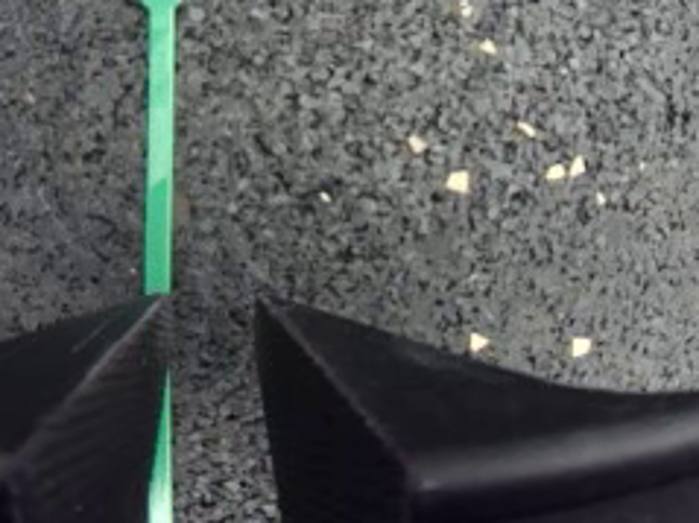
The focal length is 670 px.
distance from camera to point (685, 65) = 129 millimetres.
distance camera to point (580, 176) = 128 millimetres.
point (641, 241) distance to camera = 130 millimetres.
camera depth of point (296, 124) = 121 millimetres.
